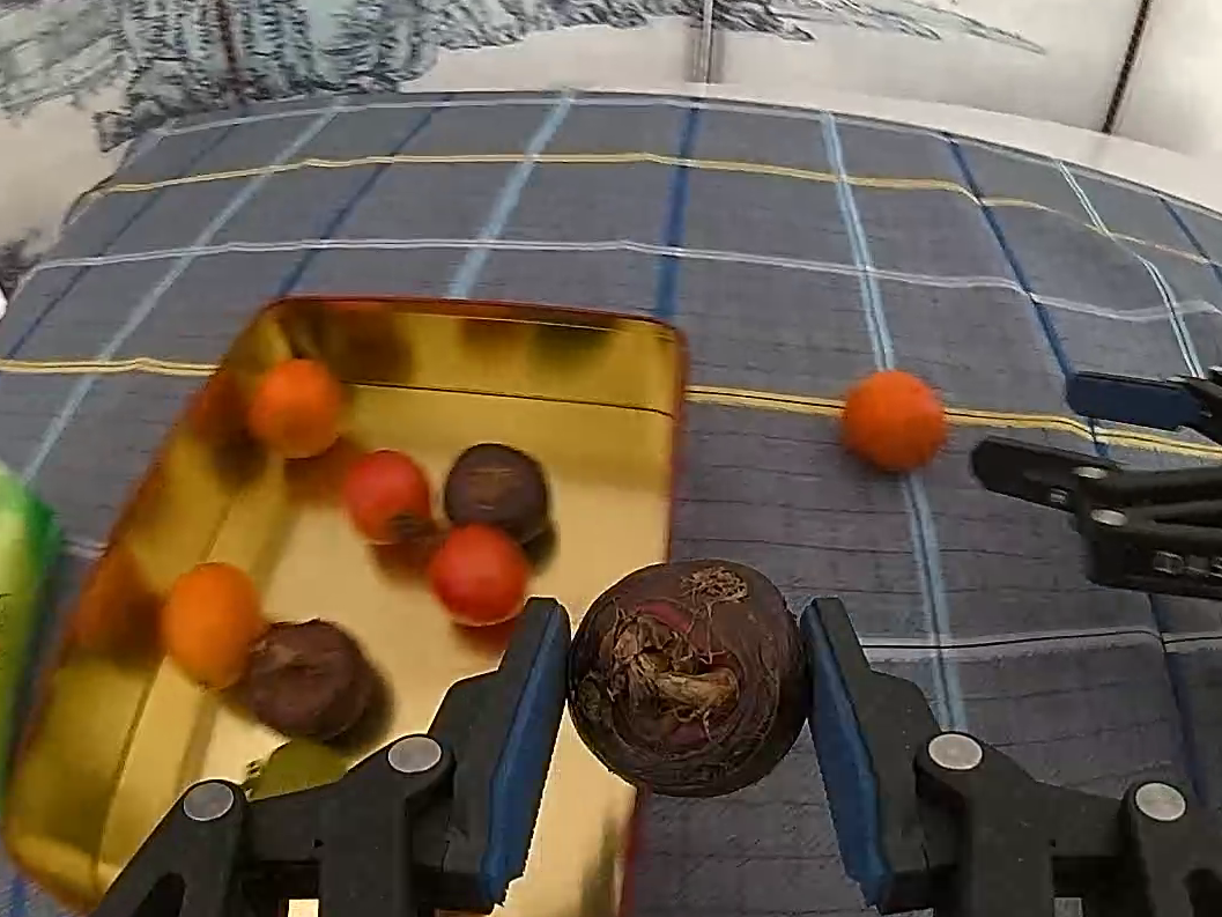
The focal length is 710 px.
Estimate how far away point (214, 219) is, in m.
0.39
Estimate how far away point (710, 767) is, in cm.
10.1
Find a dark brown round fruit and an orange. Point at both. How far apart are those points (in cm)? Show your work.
Dark brown round fruit: pixel (687, 660), depth ≈ 10.0 cm
Orange: pixel (893, 409), depth ≈ 25.8 cm
Offset across the image ≈ 8.8 cm
Depth offset = 25.8 − 10.0 = 15.8 cm
Straight-line distance = √(offset across the image² + depth offset²) = √(8.8² + 15.8²) = 18.1 cm
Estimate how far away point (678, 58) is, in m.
0.66
